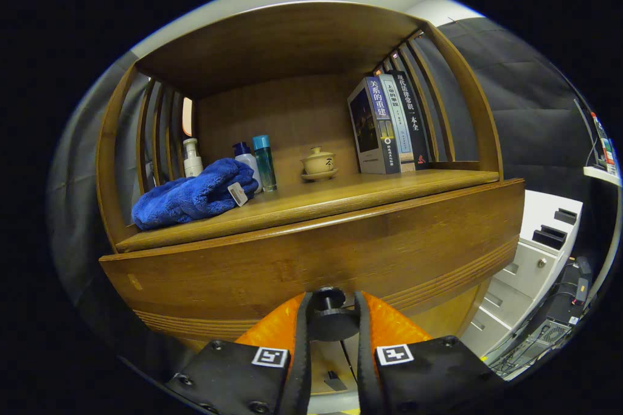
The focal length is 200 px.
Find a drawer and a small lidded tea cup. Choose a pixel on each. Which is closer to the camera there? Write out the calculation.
Drawer: pixel (316, 258), depth ≈ 15.7 cm
Small lidded tea cup: pixel (319, 163), depth ≈ 45.0 cm
Comparison: 15.7 < 45.0
Answer: drawer
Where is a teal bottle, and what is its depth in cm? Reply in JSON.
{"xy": [264, 161], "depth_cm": 43.1}
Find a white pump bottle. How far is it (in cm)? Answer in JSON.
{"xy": [191, 157], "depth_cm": 37.0}
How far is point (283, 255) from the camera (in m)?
0.15
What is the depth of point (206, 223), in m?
0.18
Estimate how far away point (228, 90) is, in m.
0.42
